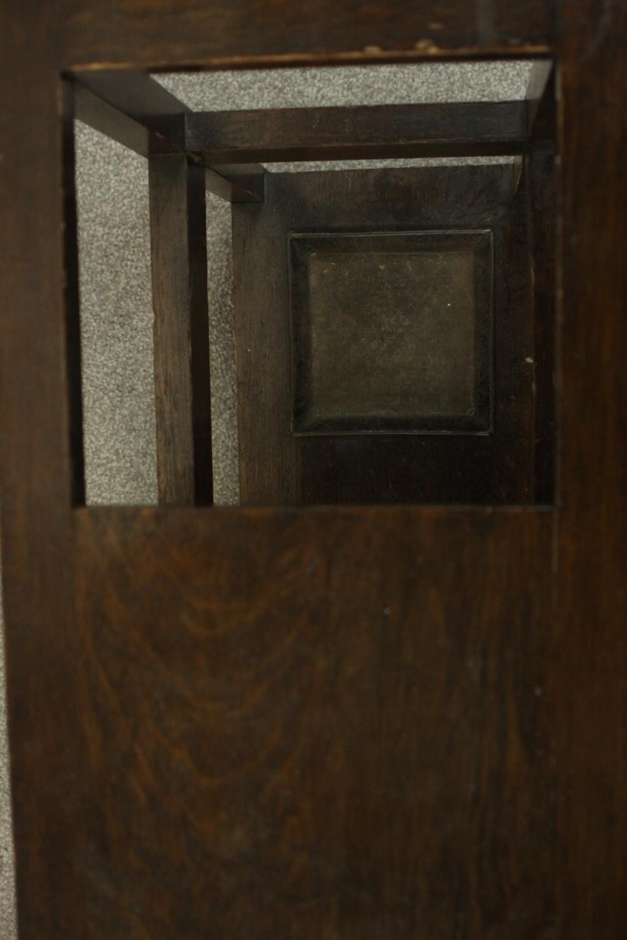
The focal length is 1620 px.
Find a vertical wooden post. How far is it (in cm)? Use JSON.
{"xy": [180, 332], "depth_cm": 115.7}
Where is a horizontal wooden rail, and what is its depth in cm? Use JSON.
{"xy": [357, 131], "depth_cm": 112.7}
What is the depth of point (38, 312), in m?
0.914
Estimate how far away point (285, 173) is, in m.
1.281
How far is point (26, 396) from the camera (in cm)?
91.7
